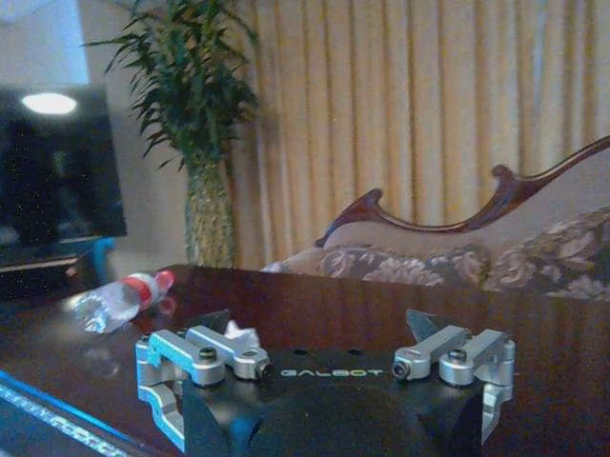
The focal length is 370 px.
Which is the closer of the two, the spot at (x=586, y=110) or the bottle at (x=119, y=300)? the bottle at (x=119, y=300)
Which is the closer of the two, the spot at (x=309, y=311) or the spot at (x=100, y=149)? the spot at (x=309, y=311)
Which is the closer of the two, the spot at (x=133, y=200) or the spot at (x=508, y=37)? the spot at (x=508, y=37)
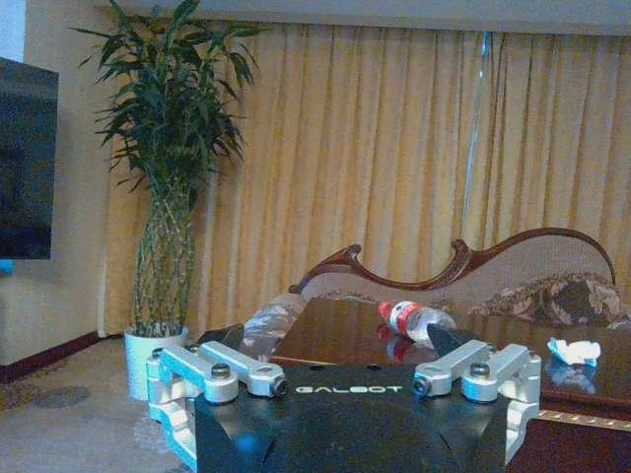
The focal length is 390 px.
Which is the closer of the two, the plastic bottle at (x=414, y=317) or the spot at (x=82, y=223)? the plastic bottle at (x=414, y=317)
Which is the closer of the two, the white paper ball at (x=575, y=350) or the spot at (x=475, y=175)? the white paper ball at (x=575, y=350)
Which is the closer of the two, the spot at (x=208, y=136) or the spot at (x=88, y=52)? the spot at (x=208, y=136)
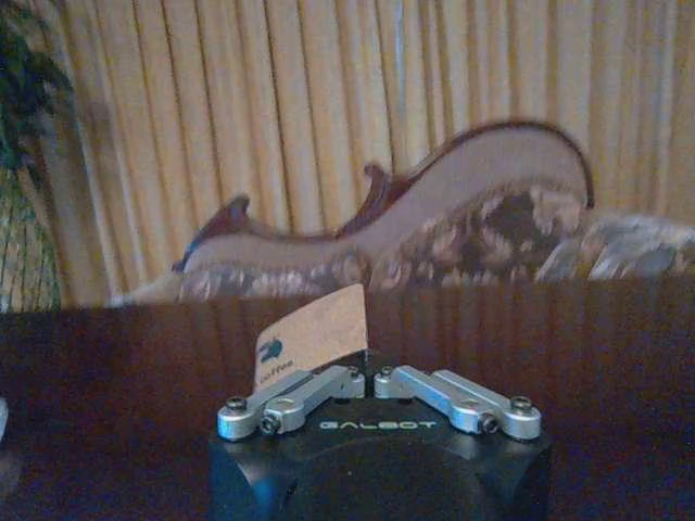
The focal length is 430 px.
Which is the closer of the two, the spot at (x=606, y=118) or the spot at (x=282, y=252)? the spot at (x=282, y=252)
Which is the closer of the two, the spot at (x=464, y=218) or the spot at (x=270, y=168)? the spot at (x=464, y=218)
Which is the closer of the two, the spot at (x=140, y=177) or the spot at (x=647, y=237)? the spot at (x=647, y=237)
